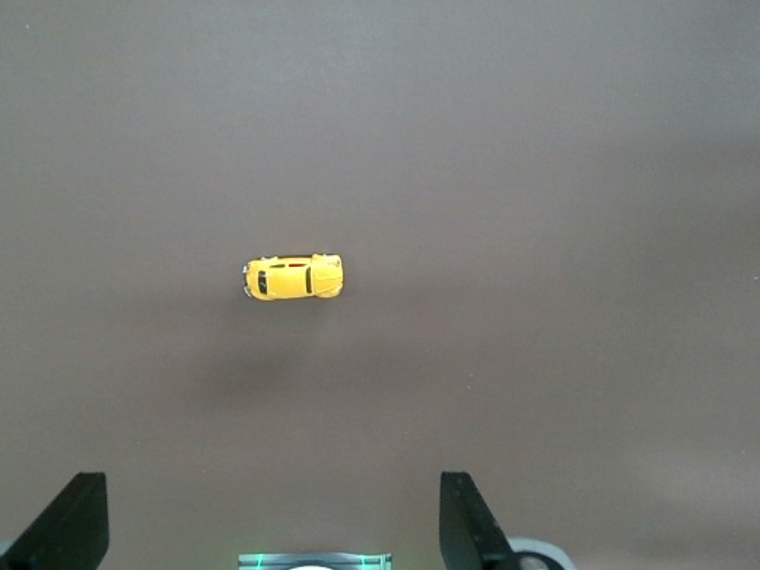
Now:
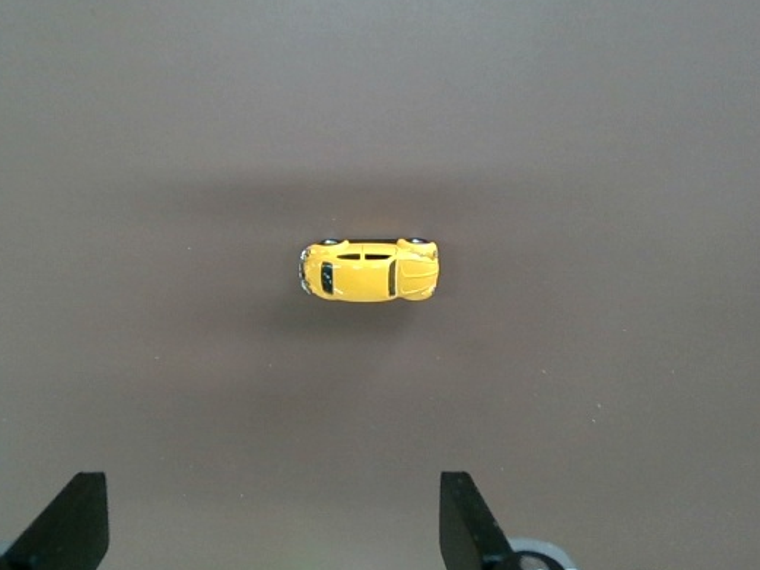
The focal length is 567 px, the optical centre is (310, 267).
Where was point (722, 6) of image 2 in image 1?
[508, 93]
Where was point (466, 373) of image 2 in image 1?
[370, 355]
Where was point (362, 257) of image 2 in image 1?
[286, 266]
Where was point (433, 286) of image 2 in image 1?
[340, 286]
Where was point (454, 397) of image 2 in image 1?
[363, 374]
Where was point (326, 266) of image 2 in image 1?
[261, 274]
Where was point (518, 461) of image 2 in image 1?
[416, 424]
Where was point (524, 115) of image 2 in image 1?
[392, 165]
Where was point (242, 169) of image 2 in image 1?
[200, 208]
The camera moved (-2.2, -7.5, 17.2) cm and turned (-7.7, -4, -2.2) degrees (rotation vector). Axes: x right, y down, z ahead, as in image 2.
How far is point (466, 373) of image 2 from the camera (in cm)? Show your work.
In image 1: (370, 355)
Lens distortion: small
Without the rotation = (370, 355) rotated by (7.7, 4, 2.2) degrees = (408, 282)
Parallax in y = 282 - 373 = -91 px
Pixels from centre = 282 - 267 = 15 px
Depth = (focal length * move down - pixels from centre * move ahead) / parallax = (567 * (-7.5) - 15 * 17.2) / (-91) = (-4252.5 - 258) / (-91) = -4510.5 / (-91) = 49.6 cm
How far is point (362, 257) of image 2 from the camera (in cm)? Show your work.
In image 1: (286, 266)
Lens distortion: small
Without the rotation = (286, 266) rotated by (7.7, 4, 2.2) degrees = (327, 189)
Parallax in y = 189 - 257 = -68 px
Pixels from centre = 189 - 267 = -78 px
Depth = (focal length * move down - pixels from centre * move ahead) / parallax = (567 * (-7.5) - (-78) * 17.2) / (-68) = (-4252.5 - (-1341.6)) / (-68) = -2910.9 / (-68) = 42.8 cm
